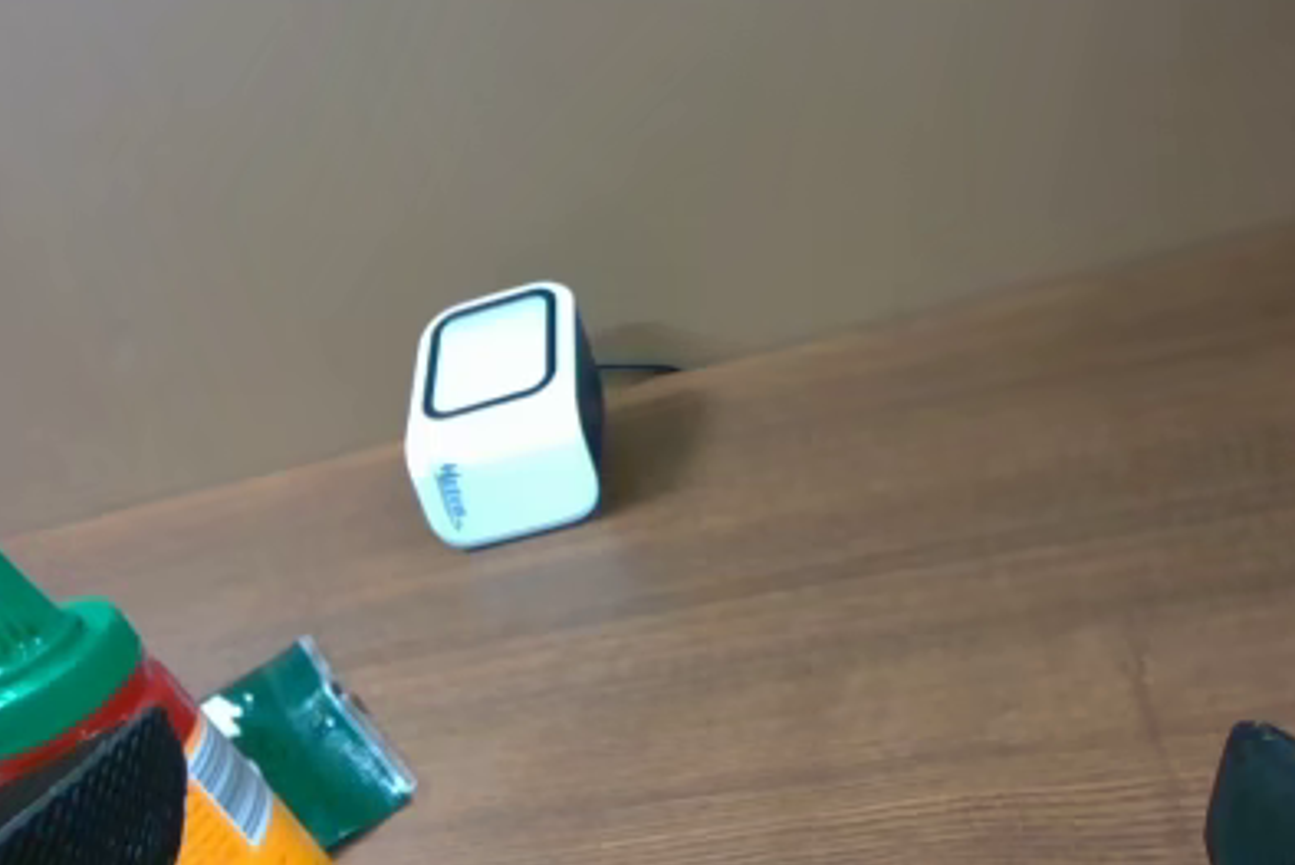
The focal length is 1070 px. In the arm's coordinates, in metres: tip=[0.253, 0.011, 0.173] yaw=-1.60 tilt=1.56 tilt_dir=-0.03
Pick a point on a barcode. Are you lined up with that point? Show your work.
Barcode: at (221, 767)
Spot straight below the gripper: below the image
Error right in the image: about -0.135 m
Error up in the image: about 0.109 m
Image right, in the arm's axes = (cos(yaw), sin(yaw)) = (cos(-1.60), sin(-1.60)) = (-0.029, -1.000)
Image up, in the arm's axes = (-sin(yaw), cos(yaw)) = (1.000, -0.029)
Move = error right * image right + error up * image up = -0.135 * (-0.029, -1.000) + 0.109 * (1.000, -0.029) = (0.113, 0.132) m
Goal = tip + move = (0.253, 0.011) + (0.113, 0.132) = (0.366, 0.143) m
Length of the move = sqrt(0.113^2 + 0.132^2) = 0.174 m
Lined up (within 0.02 m)? 0.174 >= 0.02, so no
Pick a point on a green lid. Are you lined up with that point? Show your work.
Green lid: at (54, 652)
Spot straight below the gripper: below the image
Error right in the image: about -0.146 m
Error up in the image: about 0.100 m
Image right, in the arm's axes = (cos(yaw), sin(yaw)) = (cos(-1.60), sin(-1.60)) = (-0.029, -1.000)
Image up, in the arm's axes = (-sin(yaw), cos(yaw)) = (1.000, -0.029)
Move = error right * image right + error up * image up = -0.146 * (-0.029, -1.000) + 0.100 * (1.000, -0.029) = (0.104, 0.143) m
Goal = tip + move = (0.253, 0.011) + (0.104, 0.143) = (0.357, 0.154) m
Length of the move = sqrt(0.104^2 + 0.143^2) = 0.177 m
Lined up (within 0.02 m)? 0.177 >= 0.02, so no
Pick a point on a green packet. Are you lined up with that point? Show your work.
Green packet: at (300, 728)
Spot straight below the gripper: below the image
Error right in the image: about -0.222 m
Error up in the image: about 0.255 m
Image right, in the arm's axes = (cos(yaw), sin(yaw)) = (cos(-1.60), sin(-1.60)) = (-0.029, -1.000)
Image up, in the arm's axes = (-sin(yaw), cos(yaw)) = (1.000, -0.029)
Move = error right * image right + error up * image up = -0.222 * (-0.029, -1.000) + 0.255 * (1.000, -0.029) = (0.261, 0.215) m
Goal = tip + move = (0.253, 0.011) + (0.261, 0.215) = (0.514, 0.226) m
Length of the move = sqrt(0.261^2 + 0.215^2) = 0.338 m
Lined up (within 0.02 m)? 0.338 >= 0.02, so no
